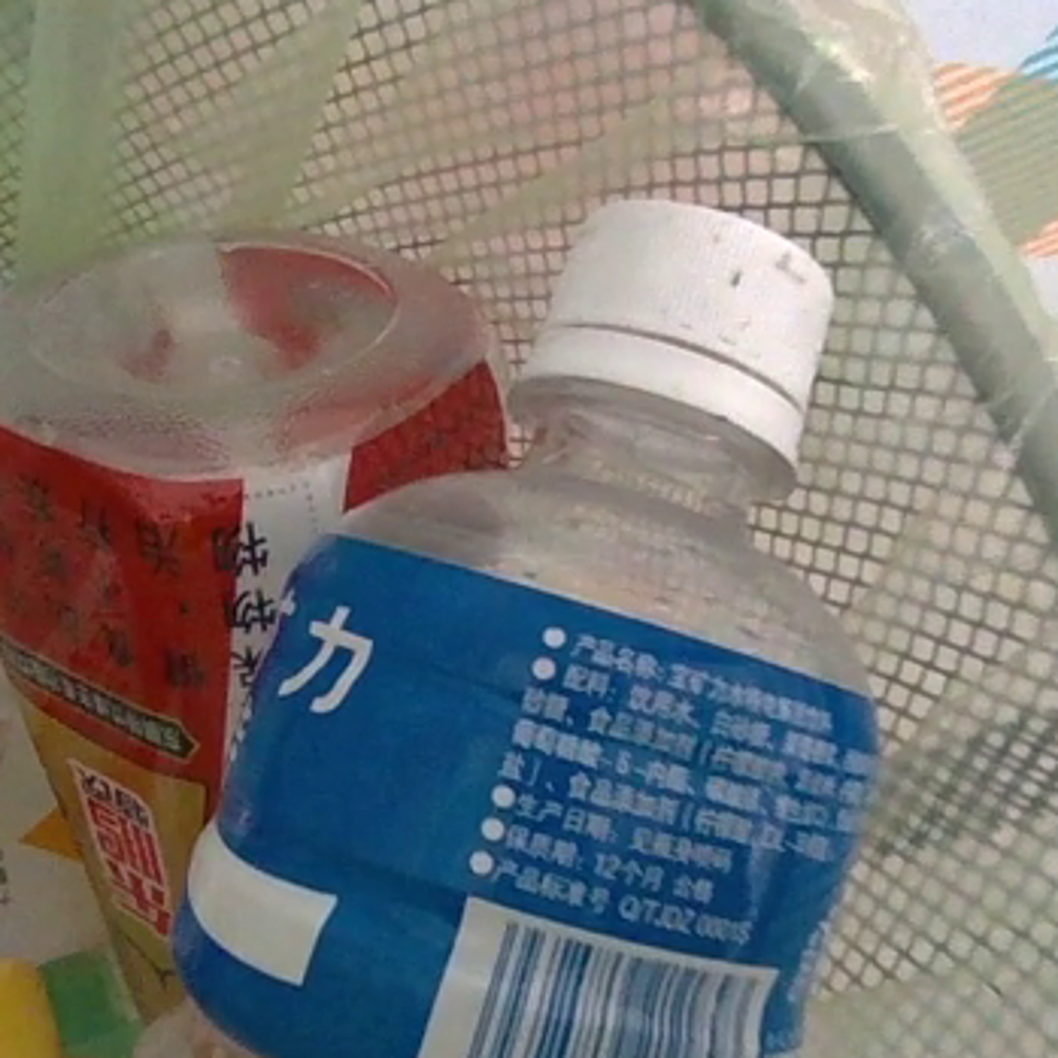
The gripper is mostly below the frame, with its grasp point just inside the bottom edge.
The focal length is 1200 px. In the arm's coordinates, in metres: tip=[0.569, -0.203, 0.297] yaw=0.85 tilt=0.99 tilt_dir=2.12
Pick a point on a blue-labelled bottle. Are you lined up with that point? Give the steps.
Blue-labelled bottle: at (513, 886)
Going straight down, the gripper lands at: (550, 1027)
Offset right in the image ≈ -0.004 m
Offset up in the image ≈ 0.011 m
Image right, in the arm's axes = (cos(yaw), sin(yaw)) = (cos(0.85), sin(0.85)) = (0.660, 0.751)
Image up, in the arm's axes = (-sin(yaw), cos(yaw)) = (-0.751, 0.660)
Move = offset right × image right + offset up × image up = -0.004 × (0.660, 0.751) + 0.011 × (-0.751, 0.660) = (-0.011, 0.004) m
Goal = tip + move = (0.569, -0.203) + (-0.011, 0.004) = (0.558, -0.199) m
Length of the move = √((-0.011)² + 0.004²) = 0.012 m
Lined up (within 0.02 m)? 0.012 < 0.02, so yes
